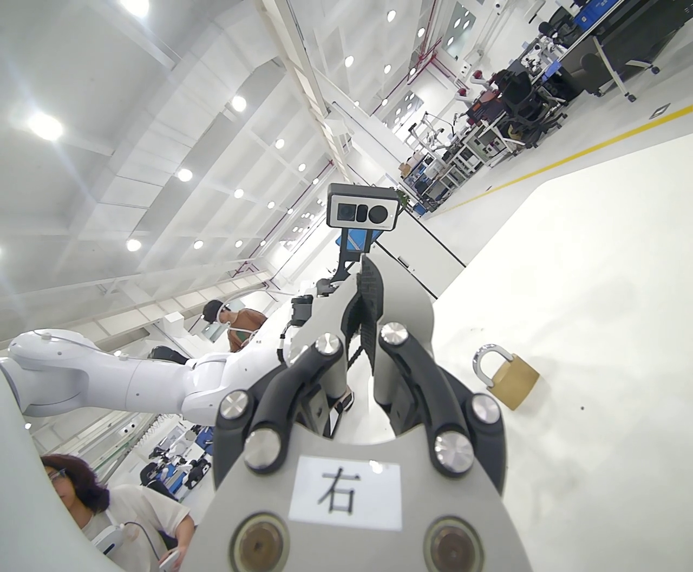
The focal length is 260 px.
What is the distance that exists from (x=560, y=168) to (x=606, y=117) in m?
0.664

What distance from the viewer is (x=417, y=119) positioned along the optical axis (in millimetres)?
5837

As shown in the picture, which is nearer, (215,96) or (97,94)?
(97,94)

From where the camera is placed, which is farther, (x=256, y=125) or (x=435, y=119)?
(x=435, y=119)

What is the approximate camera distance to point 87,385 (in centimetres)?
39.5

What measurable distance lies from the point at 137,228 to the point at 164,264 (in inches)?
40.21

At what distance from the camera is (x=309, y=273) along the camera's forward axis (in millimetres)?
5971

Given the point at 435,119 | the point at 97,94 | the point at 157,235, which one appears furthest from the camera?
the point at 435,119

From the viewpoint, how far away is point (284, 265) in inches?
241.38

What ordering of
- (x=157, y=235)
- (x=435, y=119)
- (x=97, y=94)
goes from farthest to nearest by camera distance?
(x=435, y=119)
(x=157, y=235)
(x=97, y=94)

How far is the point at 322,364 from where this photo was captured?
3.05 inches

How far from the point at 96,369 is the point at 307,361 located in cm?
53.6

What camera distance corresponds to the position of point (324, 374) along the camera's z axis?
0.077m

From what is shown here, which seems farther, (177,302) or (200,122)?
(177,302)

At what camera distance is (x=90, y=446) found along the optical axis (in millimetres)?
3564

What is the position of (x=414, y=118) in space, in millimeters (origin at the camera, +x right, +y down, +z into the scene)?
(1610, -3495, 5874)

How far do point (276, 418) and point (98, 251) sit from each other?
4.719 metres

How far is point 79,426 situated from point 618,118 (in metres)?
7.711

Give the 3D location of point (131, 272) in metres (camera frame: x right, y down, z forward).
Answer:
(-3.469, 0.032, 4.053)

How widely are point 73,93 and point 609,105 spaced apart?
5166mm

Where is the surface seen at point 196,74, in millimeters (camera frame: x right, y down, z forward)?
(-1653, -2179, 2748)

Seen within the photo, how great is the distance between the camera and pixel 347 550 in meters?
0.042

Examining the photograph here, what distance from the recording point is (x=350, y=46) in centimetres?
415.0
